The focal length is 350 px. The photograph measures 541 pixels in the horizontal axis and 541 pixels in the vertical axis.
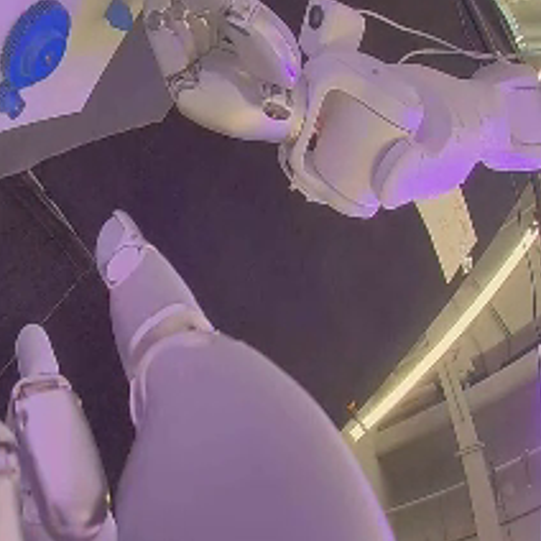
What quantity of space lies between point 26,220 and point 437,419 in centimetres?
300.1

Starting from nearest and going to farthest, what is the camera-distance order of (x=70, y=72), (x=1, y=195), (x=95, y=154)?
(x=70, y=72) → (x=1, y=195) → (x=95, y=154)

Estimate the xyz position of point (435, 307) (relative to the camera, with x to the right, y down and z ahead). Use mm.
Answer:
(636, 81, 1310)

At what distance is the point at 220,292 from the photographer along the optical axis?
1.057 m

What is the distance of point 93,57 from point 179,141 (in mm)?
678

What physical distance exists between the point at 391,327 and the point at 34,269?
1173 mm

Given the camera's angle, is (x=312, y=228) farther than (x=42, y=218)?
Yes

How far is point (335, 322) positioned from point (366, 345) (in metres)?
0.147

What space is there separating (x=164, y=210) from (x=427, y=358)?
201.8cm

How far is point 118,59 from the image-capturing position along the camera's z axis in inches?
14.93

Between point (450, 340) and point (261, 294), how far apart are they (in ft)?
6.074

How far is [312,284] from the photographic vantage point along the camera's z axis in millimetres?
1149

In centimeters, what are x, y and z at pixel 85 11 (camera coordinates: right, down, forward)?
(-13.8, -19.1, 25.0)

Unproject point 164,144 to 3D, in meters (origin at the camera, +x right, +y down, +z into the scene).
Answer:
(-0.287, -0.305, 0.975)

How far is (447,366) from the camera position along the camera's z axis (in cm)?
275.2

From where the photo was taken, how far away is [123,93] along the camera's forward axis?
0.469 m

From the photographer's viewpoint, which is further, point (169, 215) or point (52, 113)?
point (169, 215)

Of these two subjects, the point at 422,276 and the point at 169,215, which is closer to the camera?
the point at 169,215

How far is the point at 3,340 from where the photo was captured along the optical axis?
0.607 meters

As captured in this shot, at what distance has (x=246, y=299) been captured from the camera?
108.4cm

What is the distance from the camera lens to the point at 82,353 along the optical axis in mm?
776

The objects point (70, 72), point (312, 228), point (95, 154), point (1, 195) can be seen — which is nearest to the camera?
point (70, 72)

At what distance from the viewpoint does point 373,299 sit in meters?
1.228
